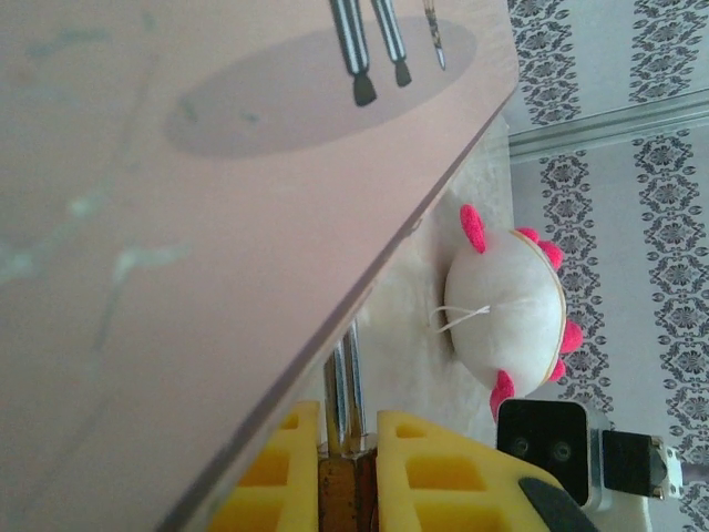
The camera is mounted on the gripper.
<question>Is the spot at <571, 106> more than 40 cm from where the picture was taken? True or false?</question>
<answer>True</answer>
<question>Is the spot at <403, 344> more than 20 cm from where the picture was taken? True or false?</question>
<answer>True</answer>
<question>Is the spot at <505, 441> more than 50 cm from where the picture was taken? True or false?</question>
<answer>False</answer>
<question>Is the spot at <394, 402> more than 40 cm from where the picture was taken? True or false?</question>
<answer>False</answer>
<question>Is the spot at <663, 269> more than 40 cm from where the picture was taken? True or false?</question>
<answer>True</answer>
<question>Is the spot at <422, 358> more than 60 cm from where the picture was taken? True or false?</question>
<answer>False</answer>
